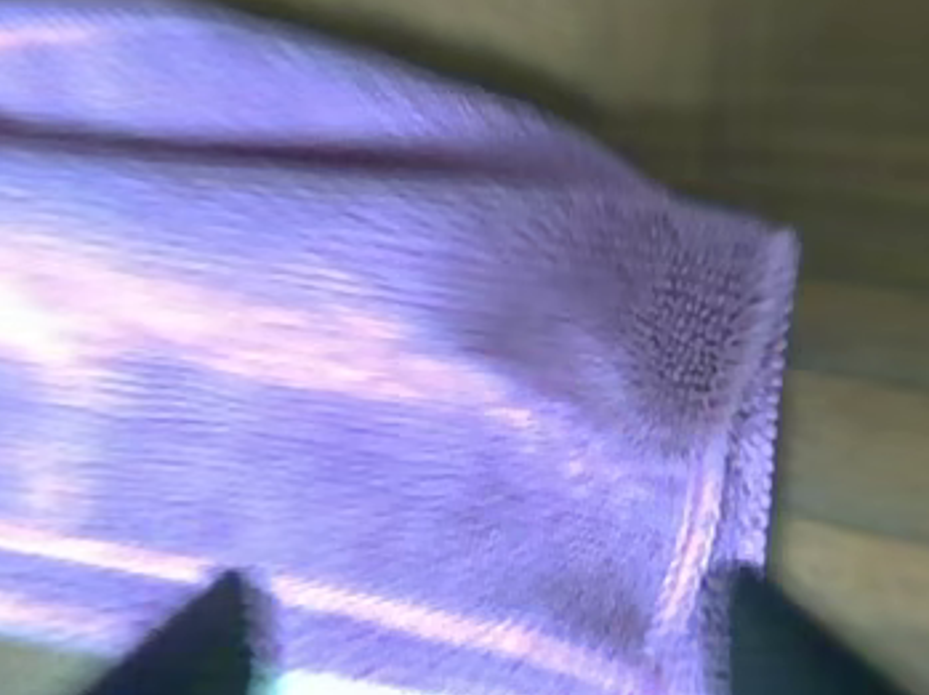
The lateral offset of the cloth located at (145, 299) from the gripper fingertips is 62 mm to the left.
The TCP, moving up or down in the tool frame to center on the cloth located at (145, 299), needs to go 7 mm up.
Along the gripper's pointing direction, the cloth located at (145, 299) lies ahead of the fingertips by 75 mm.
